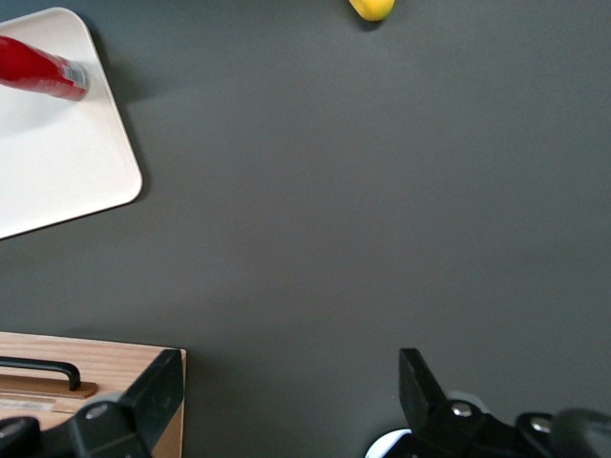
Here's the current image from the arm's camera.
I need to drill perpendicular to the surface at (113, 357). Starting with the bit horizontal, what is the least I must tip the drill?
0°
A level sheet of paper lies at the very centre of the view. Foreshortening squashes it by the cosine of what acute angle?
11°
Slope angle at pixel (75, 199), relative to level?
0°
